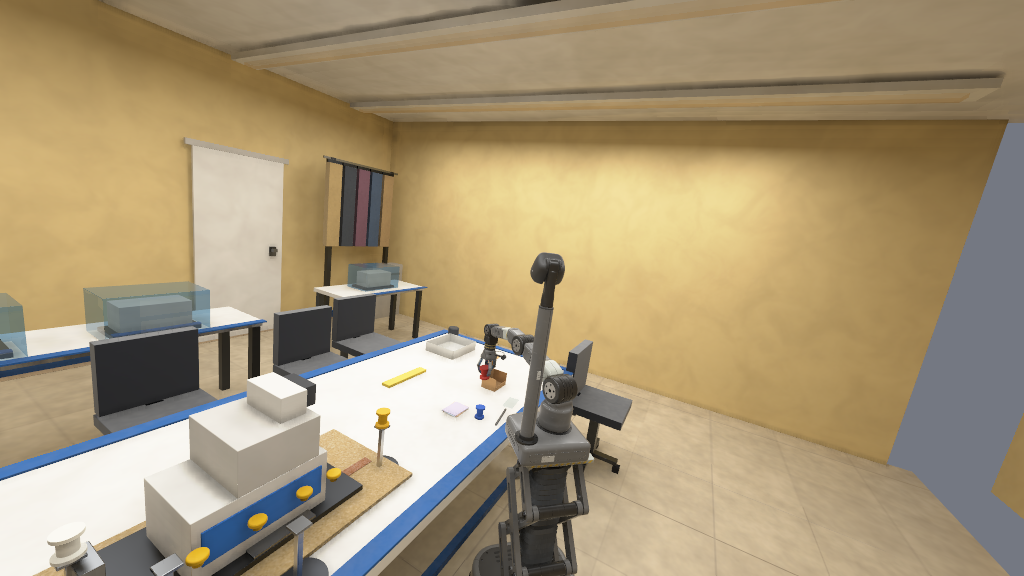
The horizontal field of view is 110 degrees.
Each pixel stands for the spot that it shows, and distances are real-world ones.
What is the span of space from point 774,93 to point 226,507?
3.91 m

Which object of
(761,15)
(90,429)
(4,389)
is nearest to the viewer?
(761,15)

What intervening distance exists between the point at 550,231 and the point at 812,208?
2711mm

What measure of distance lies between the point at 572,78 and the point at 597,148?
1.26 m

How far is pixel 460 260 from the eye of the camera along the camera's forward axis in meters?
5.47

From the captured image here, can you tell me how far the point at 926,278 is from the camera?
3181 millimetres

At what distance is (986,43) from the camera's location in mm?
2022

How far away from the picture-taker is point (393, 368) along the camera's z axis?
2348mm

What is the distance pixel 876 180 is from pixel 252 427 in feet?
15.78

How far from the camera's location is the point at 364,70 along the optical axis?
3.74 metres

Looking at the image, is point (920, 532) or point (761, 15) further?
point (920, 532)

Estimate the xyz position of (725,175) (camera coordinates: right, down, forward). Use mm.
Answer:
(2242, -1182, 3800)

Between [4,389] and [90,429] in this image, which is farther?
[4,389]

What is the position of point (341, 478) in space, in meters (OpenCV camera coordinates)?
(-0.620, 0.693, 1.316)

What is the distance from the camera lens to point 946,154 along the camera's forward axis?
305.5cm

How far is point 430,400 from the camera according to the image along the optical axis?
2.01 metres

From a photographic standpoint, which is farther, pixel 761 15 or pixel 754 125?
pixel 754 125

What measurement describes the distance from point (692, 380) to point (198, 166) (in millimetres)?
5778

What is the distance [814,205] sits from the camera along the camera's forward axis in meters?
3.49

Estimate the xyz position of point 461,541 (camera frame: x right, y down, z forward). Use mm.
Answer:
(-248, 1243, 1775)

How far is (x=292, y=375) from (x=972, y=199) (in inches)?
197.42

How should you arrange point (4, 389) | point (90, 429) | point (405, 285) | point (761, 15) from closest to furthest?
1. point (761, 15)
2. point (90, 429)
3. point (4, 389)
4. point (405, 285)

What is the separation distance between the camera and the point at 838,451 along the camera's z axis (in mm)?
3566
